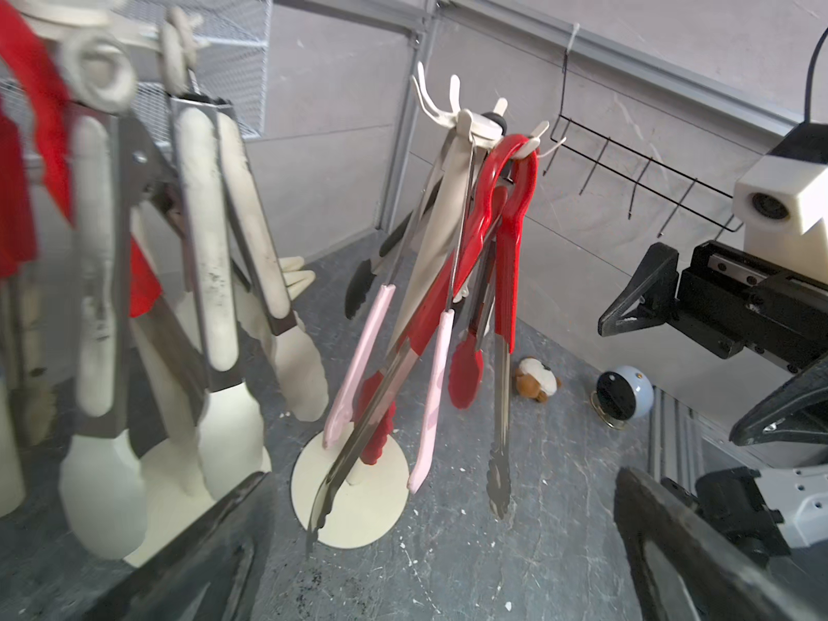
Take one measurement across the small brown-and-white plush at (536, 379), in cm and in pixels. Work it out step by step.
True size ≈ 6.6 cm
Endpoints: (524, 396), (546, 366)
Size in pixels = √((546 - 524)² + (396 - 366)²) = 37 px
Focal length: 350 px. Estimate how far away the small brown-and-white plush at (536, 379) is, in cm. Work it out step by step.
Distance from the camera = focal length × true size / size in pixels = 350 × 6.6 / 37 = 62.4 cm
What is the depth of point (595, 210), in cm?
66.1
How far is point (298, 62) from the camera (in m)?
0.502
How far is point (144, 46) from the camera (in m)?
0.137
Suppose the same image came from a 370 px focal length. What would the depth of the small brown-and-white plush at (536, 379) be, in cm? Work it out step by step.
Distance from the camera = focal length × true size / size in pixels = 370 × 6.6 / 37 = 66.0 cm
